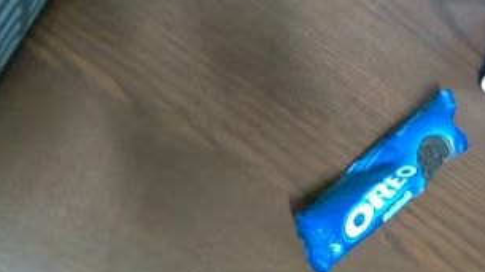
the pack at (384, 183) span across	55 millimeters.
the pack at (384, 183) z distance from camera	411 millimeters.
